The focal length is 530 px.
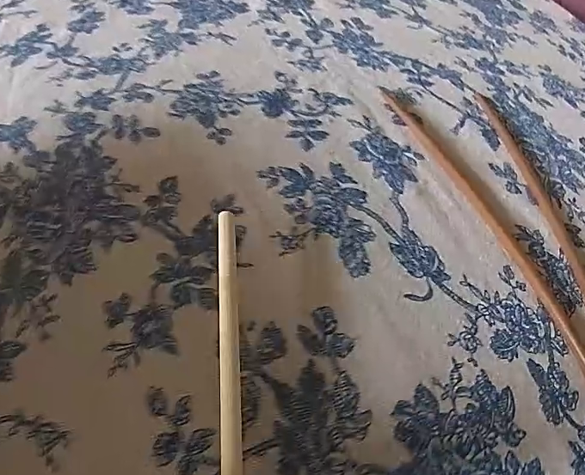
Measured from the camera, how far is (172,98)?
245 mm

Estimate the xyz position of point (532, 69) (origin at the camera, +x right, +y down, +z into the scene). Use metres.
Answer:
(0.162, -0.122, 0.323)

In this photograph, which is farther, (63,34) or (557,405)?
(63,34)

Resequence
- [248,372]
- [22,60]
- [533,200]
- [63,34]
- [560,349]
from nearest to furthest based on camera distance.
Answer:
1. [248,372]
2. [560,349]
3. [533,200]
4. [22,60]
5. [63,34]

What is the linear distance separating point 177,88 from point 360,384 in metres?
0.170

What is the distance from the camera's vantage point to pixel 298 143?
0.752 ft

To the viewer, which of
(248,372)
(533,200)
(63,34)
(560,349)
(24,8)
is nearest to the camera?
(248,372)

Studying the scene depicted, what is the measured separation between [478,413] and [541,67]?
276 millimetres

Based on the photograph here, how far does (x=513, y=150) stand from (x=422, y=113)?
4.8 cm

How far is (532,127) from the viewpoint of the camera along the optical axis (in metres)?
0.271

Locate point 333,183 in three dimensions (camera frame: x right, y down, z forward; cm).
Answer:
(1.7, -2.2, 21.4)

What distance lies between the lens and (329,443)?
0.464 ft

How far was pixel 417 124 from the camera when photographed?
0.244m

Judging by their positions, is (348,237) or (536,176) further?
(536,176)

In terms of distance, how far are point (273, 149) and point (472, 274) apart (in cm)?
9.6

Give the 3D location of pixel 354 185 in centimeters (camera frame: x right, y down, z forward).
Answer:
(2.5, -2.2, 21.4)

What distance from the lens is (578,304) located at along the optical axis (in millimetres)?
189

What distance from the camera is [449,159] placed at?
22.9cm

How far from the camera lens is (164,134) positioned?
0.226 m

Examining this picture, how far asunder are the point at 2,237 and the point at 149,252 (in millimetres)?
60

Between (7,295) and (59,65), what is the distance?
0.528 ft

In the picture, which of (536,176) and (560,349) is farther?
(536,176)

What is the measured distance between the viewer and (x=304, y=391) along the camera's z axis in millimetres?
151
